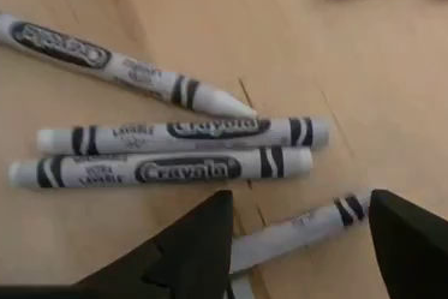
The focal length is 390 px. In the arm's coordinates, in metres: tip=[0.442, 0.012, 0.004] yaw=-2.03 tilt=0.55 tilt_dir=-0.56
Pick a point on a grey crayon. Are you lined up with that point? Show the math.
Grey crayon: at (296, 233)
Where the gripper would land: (305, 203)
Offset right in the picture ~ -0.003 m
Offset up in the picture ~ -0.008 m
Picture right, in the arm's axes = (cos(yaw), sin(yaw)) = (cos(-2.03), sin(-2.03)) = (-0.443, -0.896)
Picture up, in the arm's axes = (-sin(yaw), cos(yaw)) = (0.896, -0.443)
Move = offset right * picture right + offset up * picture up = -0.003 * (-0.443, -0.896) + (-0.008) * (0.896, -0.443) = (-0.006, 0.006) m
Target = tip + move = (0.442, 0.012) + (-0.006, 0.006) = (0.436, 0.018) m
Length of the move = sqrt((-0.006)**2 + 0.006**2) = 0.008 m
Lined up (within 0.02 m)? 0.008 < 0.02, so yes
